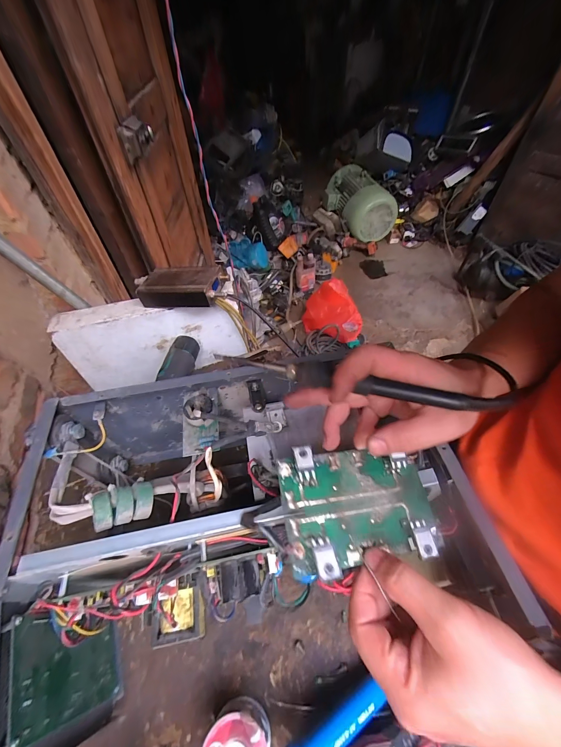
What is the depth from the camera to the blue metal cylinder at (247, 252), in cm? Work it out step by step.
Opposite edges: (230, 254), (268, 254)
True size across the line of sight: about 22.9 cm
Apparent size = 268 - 230 = 38 px
Focal length: about 300 px
Distance from the camera = focal length * true size / apparent size = 300 * 22.9 / 38 = 180.8 cm
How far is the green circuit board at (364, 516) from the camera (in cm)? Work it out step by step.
Opposite edges: (284, 519), (435, 519)
True size across the line of sight: about 12.2 cm
Apparent size = 435 - 284 = 151 px
Distance from the camera = focal length * true size / apparent size = 300 * 12.2 / 151 = 24.2 cm
